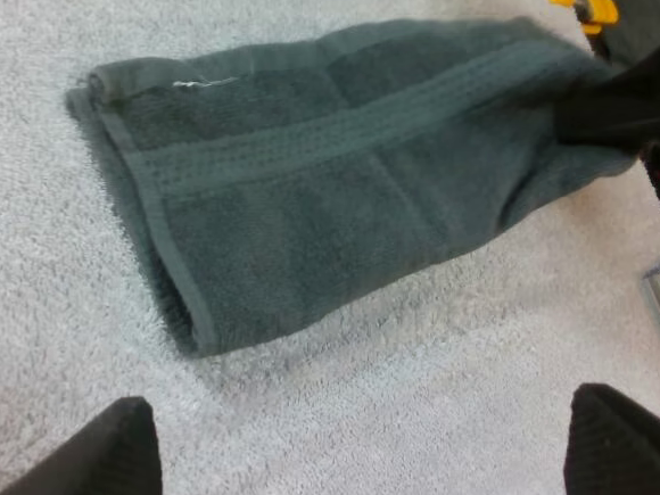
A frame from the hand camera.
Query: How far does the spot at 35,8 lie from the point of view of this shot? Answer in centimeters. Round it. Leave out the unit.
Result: 29
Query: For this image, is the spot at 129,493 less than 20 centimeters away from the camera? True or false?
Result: True
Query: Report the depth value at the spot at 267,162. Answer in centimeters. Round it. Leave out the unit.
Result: 34
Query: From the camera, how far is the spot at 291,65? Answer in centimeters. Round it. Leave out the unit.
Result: 36
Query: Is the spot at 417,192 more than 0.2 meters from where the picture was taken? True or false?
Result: True
